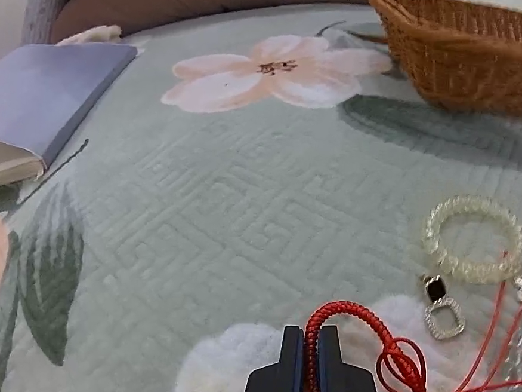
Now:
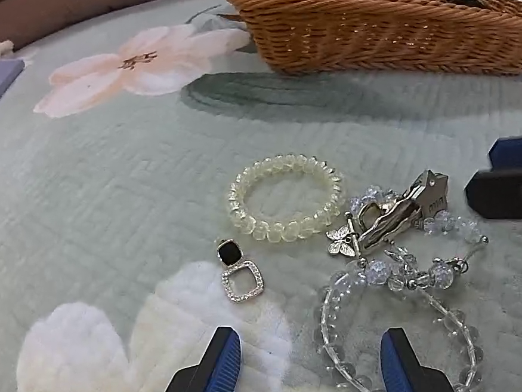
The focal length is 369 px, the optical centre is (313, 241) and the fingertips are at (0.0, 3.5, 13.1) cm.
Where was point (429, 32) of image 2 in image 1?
out of view
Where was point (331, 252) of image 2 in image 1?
[519, 298]
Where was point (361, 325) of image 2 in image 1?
out of view
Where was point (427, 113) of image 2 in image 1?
out of view
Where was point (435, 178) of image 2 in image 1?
out of view
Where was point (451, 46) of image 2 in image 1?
out of view
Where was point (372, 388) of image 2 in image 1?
out of view
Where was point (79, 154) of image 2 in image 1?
[233, 157]
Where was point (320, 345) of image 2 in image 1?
[513, 384]
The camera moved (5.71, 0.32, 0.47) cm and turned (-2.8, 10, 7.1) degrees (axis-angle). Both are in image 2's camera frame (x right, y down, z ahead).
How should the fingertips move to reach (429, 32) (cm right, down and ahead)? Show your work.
Same point in image 1: out of view, so can't triangulate
Depth by eye: about 22.6 cm
Right of the camera: about 8.3 cm
Down from the camera: about -15.1 cm
Offset = (right, down, depth) - fingertips = (8.3, -15.1, 22.6) - (0.0, 3.5, 13.1) = (8.3, -18.6, 9.5) cm
Would the fingertips close on that exact spot? no
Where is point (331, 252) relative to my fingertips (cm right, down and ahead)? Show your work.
Same point in image 1: (519, 298)
Lens distortion: too large to triangulate
Depth by eye: about 14.9 cm
Right of the camera = (x - centre x) * depth / focal length = (331 - 313) * 14.9 / 369 = 0.7 cm
Down from the camera = (y - centre y) * depth / focal length = (252 - 241) * 14.9 / 369 = 0.4 cm
Offset = (right, down, depth) - fingertips = (0.7, 0.4, 14.9) - (0.0, 3.5, 13.1) = (0.7, -3.1, 1.8) cm
Would the fingertips close on that exact spot? no
